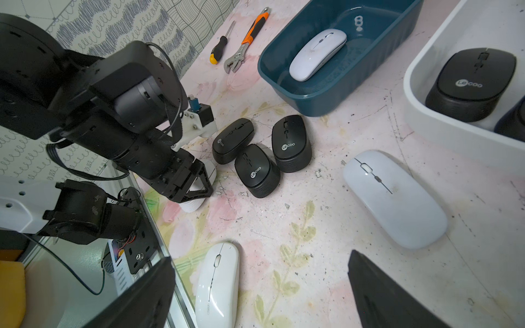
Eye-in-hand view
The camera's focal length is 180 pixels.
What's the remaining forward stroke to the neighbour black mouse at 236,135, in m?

0.262m

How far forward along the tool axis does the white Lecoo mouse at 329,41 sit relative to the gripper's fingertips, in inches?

12.3in

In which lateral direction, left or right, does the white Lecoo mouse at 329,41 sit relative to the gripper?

right

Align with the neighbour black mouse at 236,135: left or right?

left

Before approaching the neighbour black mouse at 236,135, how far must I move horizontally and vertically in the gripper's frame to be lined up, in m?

left 0.047m, then down 0.027m

